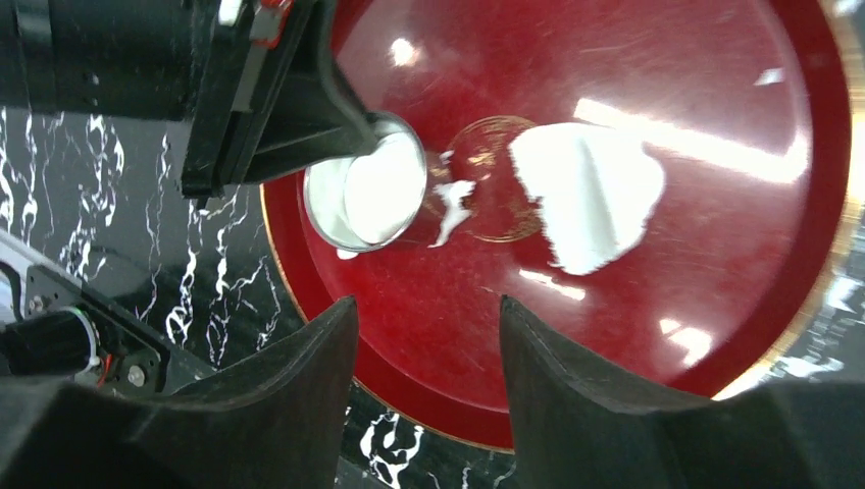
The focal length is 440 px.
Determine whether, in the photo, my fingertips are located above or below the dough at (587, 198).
below
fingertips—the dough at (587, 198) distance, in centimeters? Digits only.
12.7
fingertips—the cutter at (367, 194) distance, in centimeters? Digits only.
10.7
